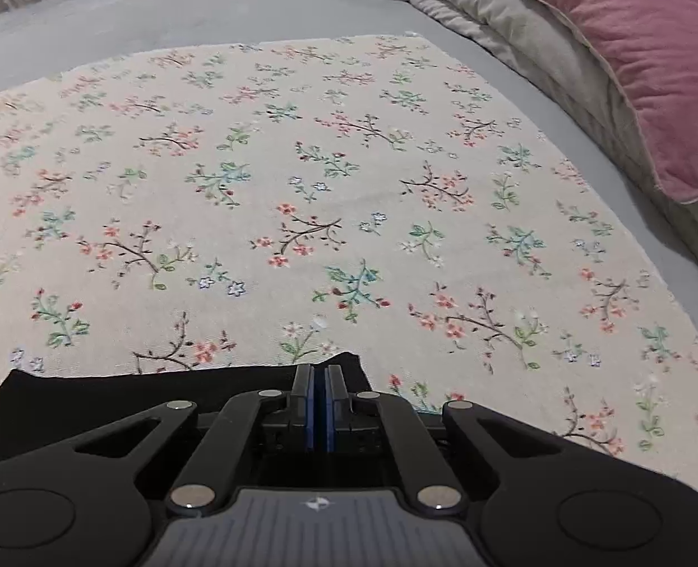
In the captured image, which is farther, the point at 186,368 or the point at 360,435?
the point at 186,368

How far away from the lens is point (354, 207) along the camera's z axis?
0.276m

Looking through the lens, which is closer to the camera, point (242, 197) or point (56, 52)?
point (242, 197)

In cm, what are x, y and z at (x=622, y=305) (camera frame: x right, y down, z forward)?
(19.6, 1.5, 25.3)

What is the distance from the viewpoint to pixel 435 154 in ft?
1.080

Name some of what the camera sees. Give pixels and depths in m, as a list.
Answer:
- floral cloth (274, 187): 0.280 m
- grey bed (163, 13): 0.556 m

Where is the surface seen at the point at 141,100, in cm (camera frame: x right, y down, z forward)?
(-20.0, -18.1, 34.6)

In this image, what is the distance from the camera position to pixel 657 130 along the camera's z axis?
0.958 ft

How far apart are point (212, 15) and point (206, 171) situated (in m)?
0.444

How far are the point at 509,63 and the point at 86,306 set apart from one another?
587 millimetres

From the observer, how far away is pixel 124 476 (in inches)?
2.33

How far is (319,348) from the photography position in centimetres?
20.9

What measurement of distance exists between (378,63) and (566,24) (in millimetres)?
250

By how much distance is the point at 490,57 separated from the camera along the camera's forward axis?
526 millimetres

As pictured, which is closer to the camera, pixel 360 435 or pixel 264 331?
pixel 360 435

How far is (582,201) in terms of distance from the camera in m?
0.321

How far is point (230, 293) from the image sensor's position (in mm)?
222

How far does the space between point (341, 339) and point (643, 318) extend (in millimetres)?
221
